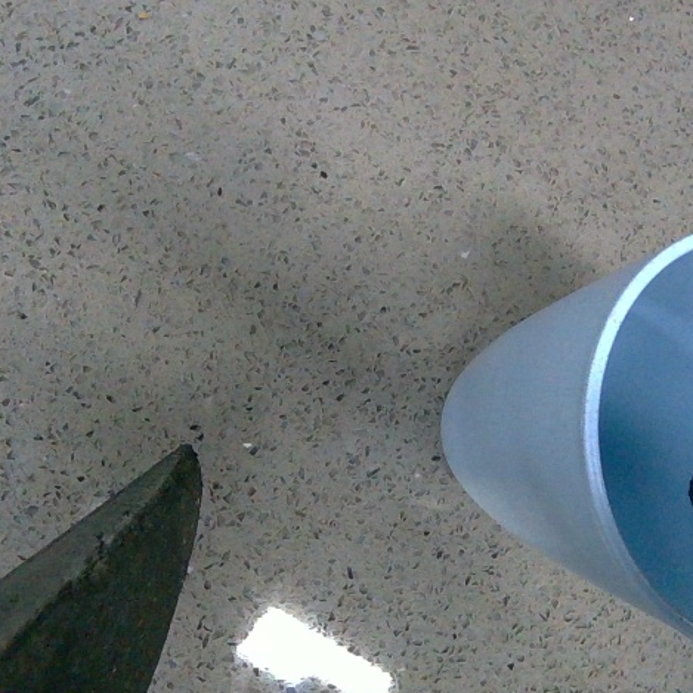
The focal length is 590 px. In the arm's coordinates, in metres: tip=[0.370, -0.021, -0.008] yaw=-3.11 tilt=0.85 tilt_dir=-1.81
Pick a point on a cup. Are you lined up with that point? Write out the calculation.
Cup: at (537, 429)
Where the gripper would land, going straight down: (326, 508)
Error right in the picture ≈ 0.020 m
Error up in the picture ≈ 0.012 m
Picture right, in the arm's axes = (cos(yaw), sin(yaw)) = (cos(-3.11), sin(-3.11)) = (-1.000, -0.032)
Picture up, in the arm's axes = (-sin(yaw), cos(yaw)) = (0.032, -1.000)
Move = error right × picture right + error up × picture up = 0.020 × (-1.000, -0.032) + 0.012 × (0.032, -1.000) = (-0.020, -0.013) m
Goal = tip + move = (0.370, -0.021) + (-0.020, -0.013) = (0.350, -0.034) m
Length of the move = √((-0.020)² + (-0.013)²) = 0.024 m
Lined up (within 0.02 m)? 0.024 ≥ 0.02, so no
